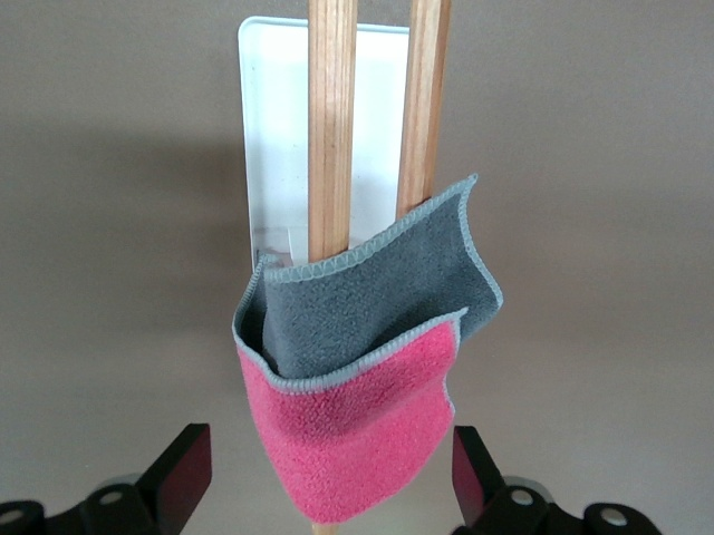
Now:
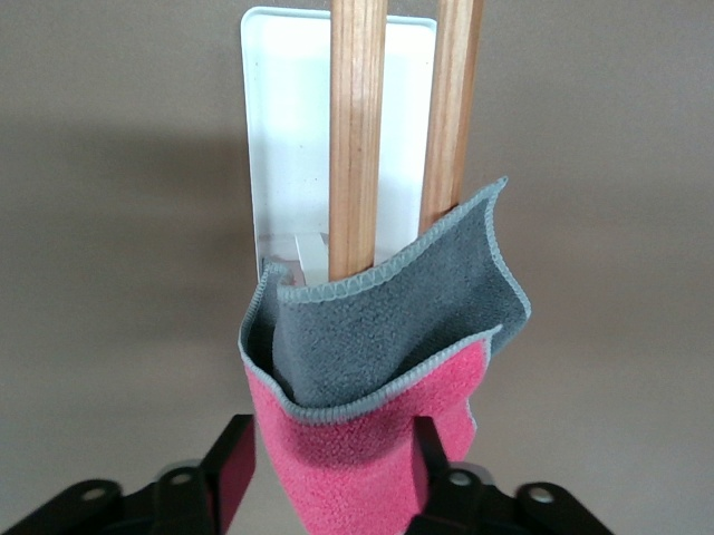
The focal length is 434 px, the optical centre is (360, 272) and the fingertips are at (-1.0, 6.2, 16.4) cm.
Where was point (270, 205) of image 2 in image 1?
[265, 200]
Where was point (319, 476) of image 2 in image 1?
[299, 442]
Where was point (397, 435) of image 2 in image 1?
[370, 405]
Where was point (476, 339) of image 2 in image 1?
[444, 320]
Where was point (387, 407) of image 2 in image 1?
[360, 379]
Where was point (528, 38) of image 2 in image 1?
[508, 47]
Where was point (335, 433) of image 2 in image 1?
[312, 401]
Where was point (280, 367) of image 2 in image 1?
[268, 346]
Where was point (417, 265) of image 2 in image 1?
[389, 251]
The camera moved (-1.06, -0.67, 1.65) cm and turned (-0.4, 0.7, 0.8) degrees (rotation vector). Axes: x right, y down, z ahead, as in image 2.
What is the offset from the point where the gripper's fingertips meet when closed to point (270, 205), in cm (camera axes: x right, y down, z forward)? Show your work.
Same point in image 1: (265, 200)
Lens distortion: small
Without the rotation = (265, 200) rotated by (0.4, -0.7, -0.8) degrees = (258, 198)
Parallax in x = 258 - 270 = -12 px
Pixels from centre = 258 - 360 = -102 px
Depth = (focal length * move right - pixels from centre * move ahead) / parallax = (434 * (-1.06) - (-102) * 1.65) / (-12) = (-460.04 - (-168.3)) / (-12) = -291.74 / (-12) = 24.3 cm
Right of the camera = (x - centre x) * depth / focal length = (270 - 360) * 24.3 / 434 = -5.0 cm
Down from the camera = (y - centre y) * depth / focal length = (205 - 272) * 24.3 / 434 = -3.8 cm
Offset = (right, down, depth) - fingertips = (-5.0, -3.8, 24.3) - (-1.0, 6.2, 16.4) = (-4.0, -10.0, 7.9) cm
Between the fingers? no
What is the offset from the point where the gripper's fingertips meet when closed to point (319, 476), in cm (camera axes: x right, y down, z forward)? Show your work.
Same point in image 1: (299, 442)
Lens distortion: small
Without the rotation = (299, 442) rotated by (0.4, -0.7, -0.8) degrees = (296, 440)
Parallax in y = 440 - 476 = -36 px
Pixels from centre = 440 - 272 = 168 px
Depth = (focal length * move down - pixels from centre * move ahead) / parallax = (434 * (-0.67) - 168 * 1.65) / (-36) = (-290.78 - 277.2) / (-36) = -567.98 / (-36) = 15.8 cm
Right of the camera = (x - centre x) * depth / focal length = (319 - 360) * 15.8 / 434 = -1.5 cm
Down from the camera = (y - centre y) * depth / focal length = (476 - 272) * 15.8 / 434 = 7.4 cm
Offset = (right, down, depth) - fingertips = (-1.5, 7.4, 15.8) - (-1.0, 6.2, 16.4) = (-0.5, 1.2, -0.6) cm
Between the fingers? maybe
